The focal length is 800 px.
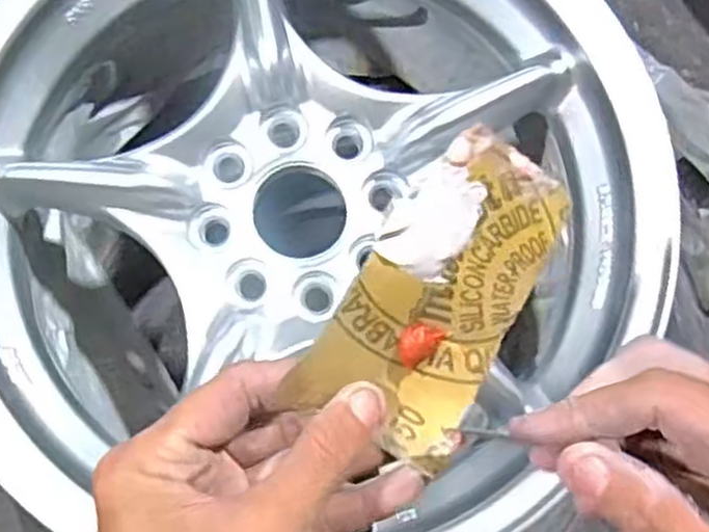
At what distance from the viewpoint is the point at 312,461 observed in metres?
0.252

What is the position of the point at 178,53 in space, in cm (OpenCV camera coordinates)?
(-13.3, -16.0, 60.1)

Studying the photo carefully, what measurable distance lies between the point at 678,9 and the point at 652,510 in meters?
0.743

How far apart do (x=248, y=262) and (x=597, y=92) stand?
0.222 meters

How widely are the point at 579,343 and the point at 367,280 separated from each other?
23.4 centimetres

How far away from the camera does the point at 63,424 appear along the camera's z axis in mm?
436

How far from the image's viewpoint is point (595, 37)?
454mm

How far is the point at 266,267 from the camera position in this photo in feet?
1.469

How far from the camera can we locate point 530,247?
28.6 centimetres

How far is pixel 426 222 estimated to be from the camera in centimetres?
26.3

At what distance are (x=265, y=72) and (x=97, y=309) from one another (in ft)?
0.737

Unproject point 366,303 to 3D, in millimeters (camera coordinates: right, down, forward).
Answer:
(4, 13, 266)

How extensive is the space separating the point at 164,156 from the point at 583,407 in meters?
0.286

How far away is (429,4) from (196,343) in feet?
0.856

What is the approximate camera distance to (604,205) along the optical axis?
463mm

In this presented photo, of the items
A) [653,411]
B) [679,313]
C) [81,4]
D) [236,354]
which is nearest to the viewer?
[653,411]

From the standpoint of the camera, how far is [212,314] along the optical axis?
437 mm

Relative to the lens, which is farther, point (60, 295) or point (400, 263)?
point (60, 295)

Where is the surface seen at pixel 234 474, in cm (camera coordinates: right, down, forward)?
(-4.1, 7.2, 27.4)

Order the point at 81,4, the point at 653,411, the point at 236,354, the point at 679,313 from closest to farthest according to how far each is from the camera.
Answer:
the point at 653,411 → the point at 236,354 → the point at 81,4 → the point at 679,313

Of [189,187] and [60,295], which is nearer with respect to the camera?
[189,187]

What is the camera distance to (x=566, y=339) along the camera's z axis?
46.7cm
